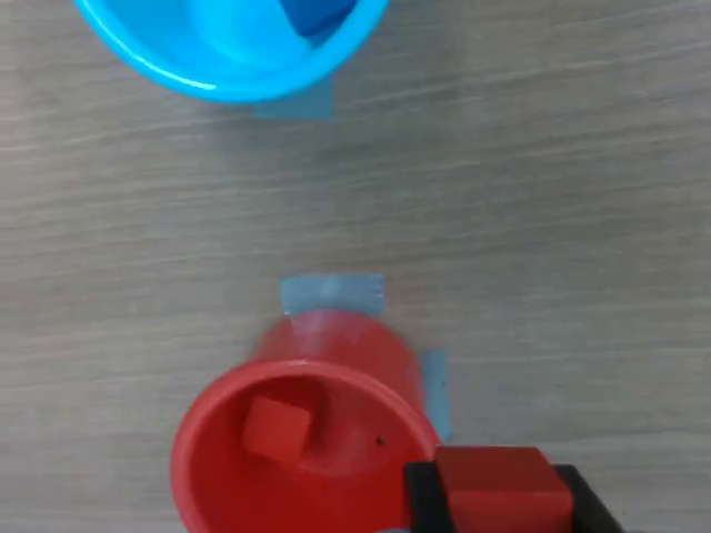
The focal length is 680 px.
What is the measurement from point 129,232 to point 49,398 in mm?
92

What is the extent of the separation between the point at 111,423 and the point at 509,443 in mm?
182

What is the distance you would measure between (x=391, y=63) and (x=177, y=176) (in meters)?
0.10

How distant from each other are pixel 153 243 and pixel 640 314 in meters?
0.20

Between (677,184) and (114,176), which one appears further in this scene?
(114,176)

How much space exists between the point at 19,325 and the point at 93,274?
45mm

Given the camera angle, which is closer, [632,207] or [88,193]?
[632,207]

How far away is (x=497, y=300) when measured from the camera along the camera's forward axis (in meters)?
0.28

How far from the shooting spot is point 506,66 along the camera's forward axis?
0.26 m

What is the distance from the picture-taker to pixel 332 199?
0.910 ft

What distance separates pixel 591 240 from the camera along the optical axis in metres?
0.27

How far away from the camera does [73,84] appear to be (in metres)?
0.27

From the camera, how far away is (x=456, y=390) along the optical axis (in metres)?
0.30

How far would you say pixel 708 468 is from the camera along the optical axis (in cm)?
29.5

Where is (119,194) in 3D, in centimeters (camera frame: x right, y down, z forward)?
(-9.8, -3.1, 28.5)

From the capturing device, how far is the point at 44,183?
11.31 inches

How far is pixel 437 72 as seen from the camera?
0.851 ft

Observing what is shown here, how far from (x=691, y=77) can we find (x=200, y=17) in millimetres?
182

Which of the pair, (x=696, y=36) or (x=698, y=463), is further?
(x=698, y=463)

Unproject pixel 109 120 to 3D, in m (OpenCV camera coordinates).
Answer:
(-0.099, -0.060, 0.277)

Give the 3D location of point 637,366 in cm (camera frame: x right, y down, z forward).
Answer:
(11.8, 4.1, 28.5)
